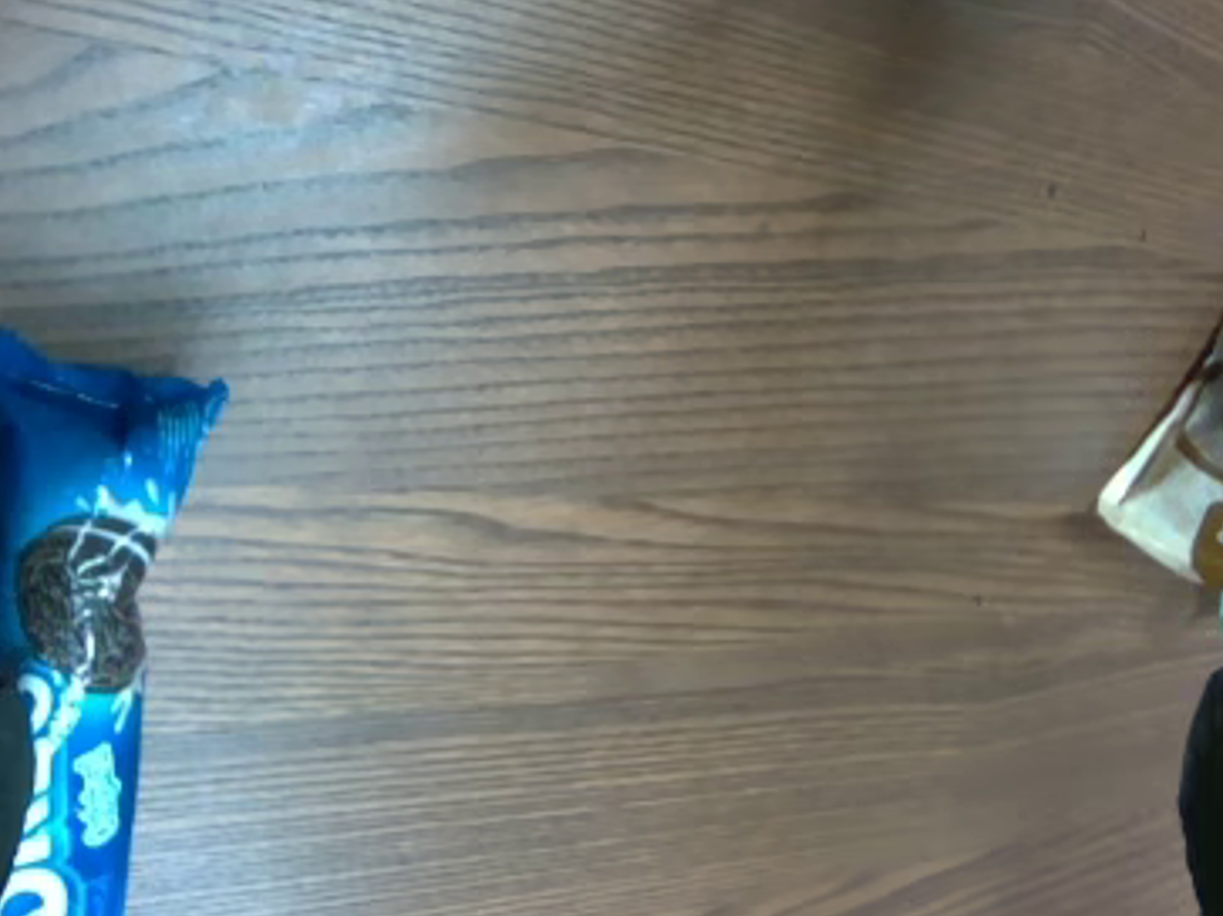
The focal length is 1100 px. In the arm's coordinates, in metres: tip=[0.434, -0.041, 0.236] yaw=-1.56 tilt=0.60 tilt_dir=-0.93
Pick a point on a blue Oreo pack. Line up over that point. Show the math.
Blue Oreo pack: at (102, 426)
Spot straight below the gripper: (177, 380)
Gap right in the picture: about -0.020 m
Gap up in the picture: about -0.009 m
Picture right, in the arm's axes = (cos(yaw), sin(yaw)) = (cos(-1.56), sin(-1.56)) = (0.011, -1.000)
Picture up, in the arm's axes = (-sin(yaw), cos(yaw)) = (1.000, 0.011)
Move = gap right * picture right + gap up * picture up = -0.020 * (0.011, -1.000) + (-0.009) * (1.000, 0.011) = (-0.009, 0.020) m
New position = tip + move = (0.434, -0.041) + (-0.009, 0.020) = (0.425, -0.021) m
Length of the move = sqrt((-0.009)^2 + 0.020^2) = 0.022 m
Lined up to begin with (within 0.02 m)? 0.022 >= 0.02, so no
